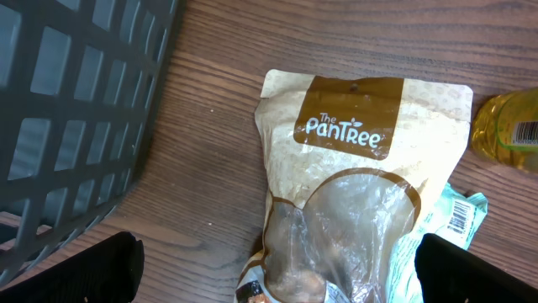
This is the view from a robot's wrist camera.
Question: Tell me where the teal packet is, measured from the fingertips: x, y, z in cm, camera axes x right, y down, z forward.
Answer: (14.6, 2.1, 11.9)

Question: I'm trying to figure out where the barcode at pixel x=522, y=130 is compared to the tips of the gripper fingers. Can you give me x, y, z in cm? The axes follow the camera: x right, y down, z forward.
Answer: (17.3, -4.8, 8.9)

